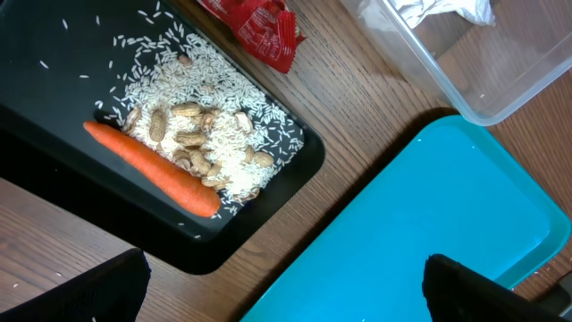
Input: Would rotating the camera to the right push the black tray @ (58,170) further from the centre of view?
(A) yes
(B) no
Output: (A) yes
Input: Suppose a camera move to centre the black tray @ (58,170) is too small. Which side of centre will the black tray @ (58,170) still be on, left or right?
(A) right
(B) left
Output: (B) left
